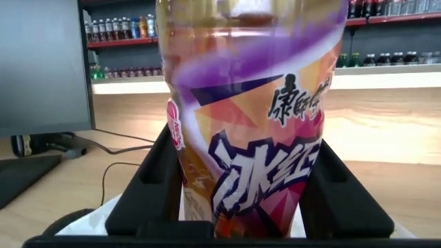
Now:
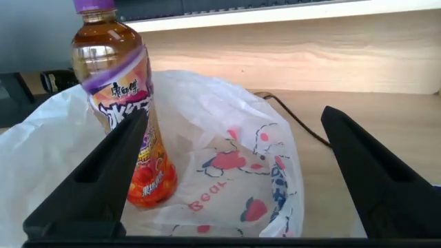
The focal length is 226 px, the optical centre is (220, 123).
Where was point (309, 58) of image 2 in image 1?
[346, 125]
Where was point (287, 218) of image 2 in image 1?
out of view
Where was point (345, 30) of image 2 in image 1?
[387, 97]
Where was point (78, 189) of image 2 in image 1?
on the gripper
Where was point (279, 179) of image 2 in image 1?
out of view
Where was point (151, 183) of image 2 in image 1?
out of view
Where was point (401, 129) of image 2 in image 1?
out of view
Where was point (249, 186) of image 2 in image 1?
out of view
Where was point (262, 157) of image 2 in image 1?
out of view
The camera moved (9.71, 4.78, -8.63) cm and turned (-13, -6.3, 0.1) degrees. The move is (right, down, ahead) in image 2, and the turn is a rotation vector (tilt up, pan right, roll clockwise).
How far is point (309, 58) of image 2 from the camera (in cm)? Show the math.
In image 1: (346, 125)
Lens distortion: small
Corrected for the turn = (346, 125) rotated by (13, 6.3, -0.1) degrees = (385, 71)
Shift in x = 385 - 309 = 76 px
Pixels from centre = 385 - 220 = 165 px
Depth = (focal length × move right - pixels from centre × move ahead) / shift = (226 × 9.71 - 165 × (-8.63)) / 76 = (2194.46 - (-1423.95)) / 76 = 3618.41 / 76 = 47.6 cm
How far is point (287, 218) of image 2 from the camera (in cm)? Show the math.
In image 1: out of view, so can't triangulate
Depth by eye ≈ 17.1 cm
